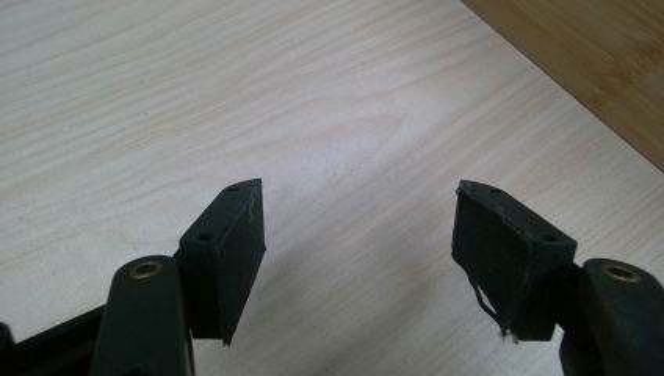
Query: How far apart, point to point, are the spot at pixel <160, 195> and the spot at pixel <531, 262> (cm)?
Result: About 12.2 cm, straight-line.
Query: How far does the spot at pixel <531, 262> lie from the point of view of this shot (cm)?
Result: The spot at pixel <531, 262> sits about 6.7 cm away.
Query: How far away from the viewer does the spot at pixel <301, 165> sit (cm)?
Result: It's roughly 13.6 cm from the lens.
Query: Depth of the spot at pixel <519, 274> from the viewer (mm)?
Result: It's roughly 70 mm from the lens.
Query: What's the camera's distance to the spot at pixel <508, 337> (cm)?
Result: It's roughly 10.9 cm from the lens.
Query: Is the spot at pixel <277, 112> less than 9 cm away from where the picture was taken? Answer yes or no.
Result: no
